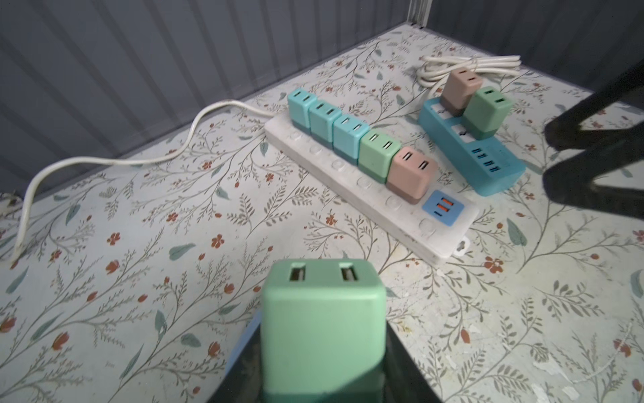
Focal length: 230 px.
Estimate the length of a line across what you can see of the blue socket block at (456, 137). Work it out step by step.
Real span: about 15.6 cm
Opposite edges: (422, 107), (510, 186)
Span in the image = sqrt((510 - 422)^2 + (186 - 107)^2) = 118 px
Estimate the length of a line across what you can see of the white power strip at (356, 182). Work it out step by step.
Real span: about 30.5 cm
Opposite edges: (266, 134), (469, 243)
Span in the image = sqrt((469 - 266)^2 + (243 - 134)^2) = 230 px
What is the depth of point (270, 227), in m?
0.287
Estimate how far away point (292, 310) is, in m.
0.069
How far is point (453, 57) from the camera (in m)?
0.414
